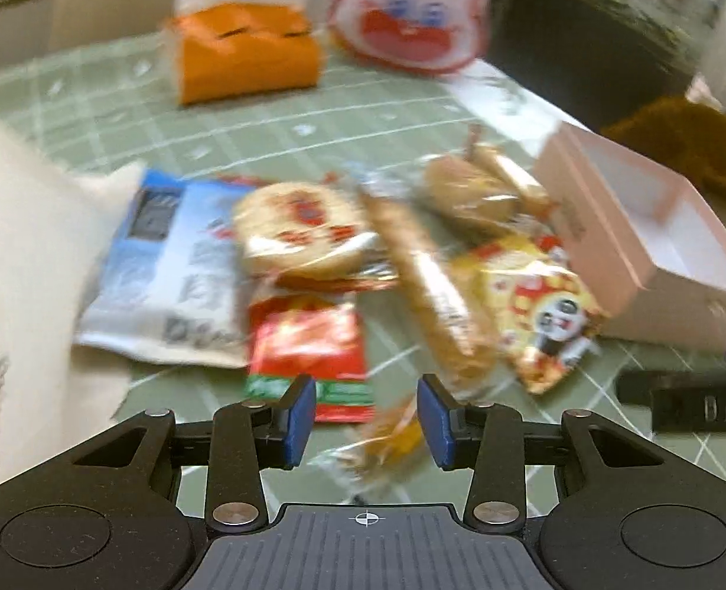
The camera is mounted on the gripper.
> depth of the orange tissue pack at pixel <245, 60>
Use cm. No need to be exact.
35 cm.
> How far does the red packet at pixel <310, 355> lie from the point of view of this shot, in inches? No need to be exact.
9 in.
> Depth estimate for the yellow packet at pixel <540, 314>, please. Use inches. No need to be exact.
10 in.
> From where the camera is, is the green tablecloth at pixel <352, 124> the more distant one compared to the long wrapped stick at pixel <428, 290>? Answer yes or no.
Yes.
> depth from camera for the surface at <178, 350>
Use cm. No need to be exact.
20 cm.
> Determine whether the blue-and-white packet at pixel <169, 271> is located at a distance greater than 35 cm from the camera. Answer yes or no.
No.
